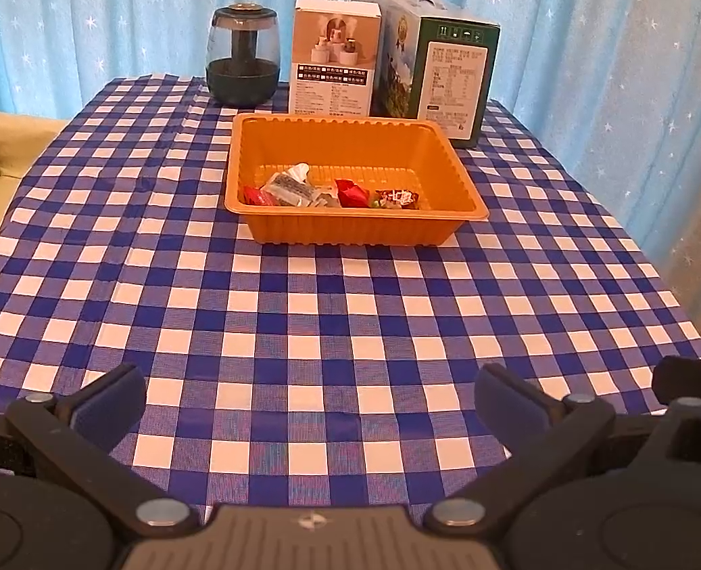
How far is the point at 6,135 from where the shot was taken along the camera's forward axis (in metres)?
1.087

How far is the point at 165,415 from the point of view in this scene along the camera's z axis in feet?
1.186

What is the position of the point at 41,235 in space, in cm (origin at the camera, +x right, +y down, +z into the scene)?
(-34.5, -5.1, 48.7)

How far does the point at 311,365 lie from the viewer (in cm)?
42.2

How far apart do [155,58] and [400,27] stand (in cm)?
68.2

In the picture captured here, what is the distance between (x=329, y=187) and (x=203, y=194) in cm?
15.5

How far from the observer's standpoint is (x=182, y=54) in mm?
1050

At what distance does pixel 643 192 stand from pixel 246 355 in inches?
42.47

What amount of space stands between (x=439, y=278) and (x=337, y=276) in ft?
0.357

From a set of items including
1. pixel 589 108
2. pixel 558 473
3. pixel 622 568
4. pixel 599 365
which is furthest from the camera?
pixel 589 108

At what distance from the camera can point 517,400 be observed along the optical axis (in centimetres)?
11.7

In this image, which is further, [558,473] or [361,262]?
[361,262]

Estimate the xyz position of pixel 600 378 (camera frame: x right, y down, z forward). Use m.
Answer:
(0.244, 0.093, 0.443)

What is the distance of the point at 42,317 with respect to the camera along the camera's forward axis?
1.332 feet

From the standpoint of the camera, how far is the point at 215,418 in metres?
0.368

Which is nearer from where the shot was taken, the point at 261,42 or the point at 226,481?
the point at 226,481

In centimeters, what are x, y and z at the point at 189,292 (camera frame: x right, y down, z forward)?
(-15.3, 0.8, 46.6)

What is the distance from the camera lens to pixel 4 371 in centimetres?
35.3

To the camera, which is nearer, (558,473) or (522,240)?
(558,473)

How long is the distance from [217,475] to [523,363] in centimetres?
28.7

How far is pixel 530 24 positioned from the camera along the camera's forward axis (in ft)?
2.879

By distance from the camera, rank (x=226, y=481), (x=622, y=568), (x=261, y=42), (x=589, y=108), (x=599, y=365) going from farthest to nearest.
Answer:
(x=589, y=108), (x=261, y=42), (x=599, y=365), (x=226, y=481), (x=622, y=568)

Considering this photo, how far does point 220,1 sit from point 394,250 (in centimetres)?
76.4
